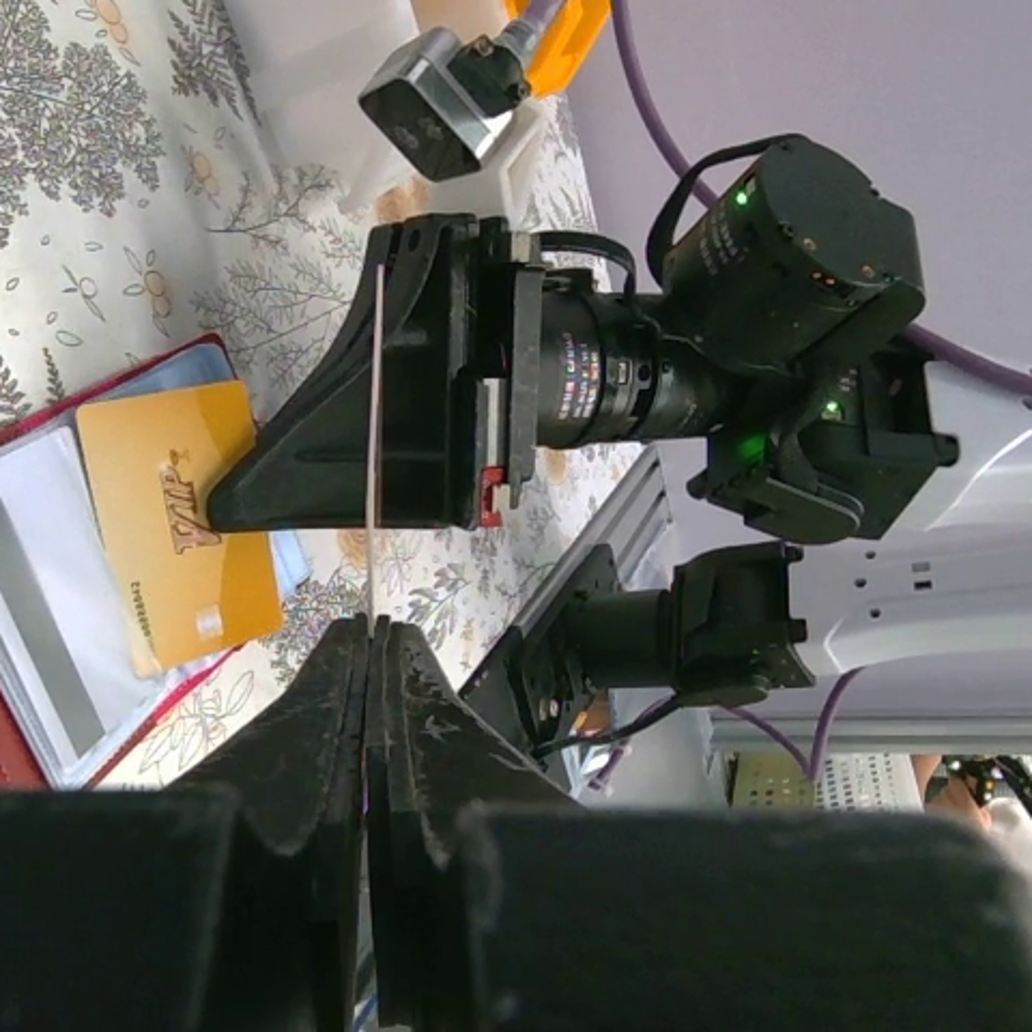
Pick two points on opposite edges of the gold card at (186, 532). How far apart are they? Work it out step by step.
Physical size ~ 8.5 cm
Edge pixels: (159, 394), (210, 651)
Apparent size = sqrt((210 - 159)**2 + (651 - 394)**2) = 262 px
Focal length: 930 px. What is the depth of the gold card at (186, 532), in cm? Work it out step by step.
Distance from the camera = focal length * physical size / apparent size = 930 * 8.5 / 262 = 30.2 cm
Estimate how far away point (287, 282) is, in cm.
39.3
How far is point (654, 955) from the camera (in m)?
0.03
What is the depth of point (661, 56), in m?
0.75
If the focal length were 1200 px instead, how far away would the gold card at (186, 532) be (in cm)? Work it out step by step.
Distance from the camera = focal length * physical size / apparent size = 1200 * 8.5 / 262 = 38.9 cm
